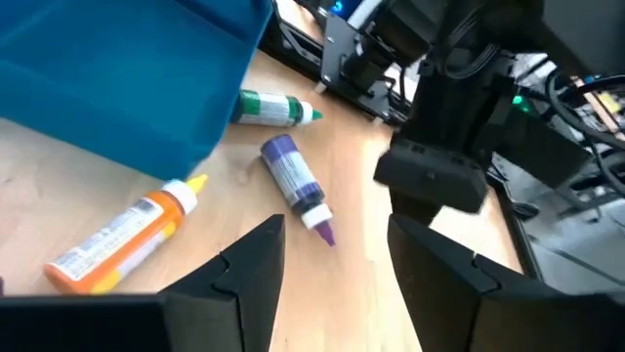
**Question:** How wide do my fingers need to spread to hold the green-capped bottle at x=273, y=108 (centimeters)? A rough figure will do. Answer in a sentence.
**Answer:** Measured across, the green-capped bottle at x=273, y=108 comes to 4 centimeters.

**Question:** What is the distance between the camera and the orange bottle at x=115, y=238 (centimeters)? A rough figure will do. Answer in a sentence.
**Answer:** The orange bottle at x=115, y=238 sits 19 centimeters from the camera.

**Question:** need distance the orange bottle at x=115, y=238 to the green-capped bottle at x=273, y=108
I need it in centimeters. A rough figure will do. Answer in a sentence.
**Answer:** The orange bottle at x=115, y=238 and the green-capped bottle at x=273, y=108 sit about 20 centimeters from each other.

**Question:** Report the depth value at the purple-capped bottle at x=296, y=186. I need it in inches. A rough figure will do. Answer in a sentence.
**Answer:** The distance between the lens and the purple-capped bottle at x=296, y=186 is 12 inches.

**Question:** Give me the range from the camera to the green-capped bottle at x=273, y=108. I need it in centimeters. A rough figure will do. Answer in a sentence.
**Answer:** The z-distance from the camera to the green-capped bottle at x=273, y=108 is 34 centimeters.

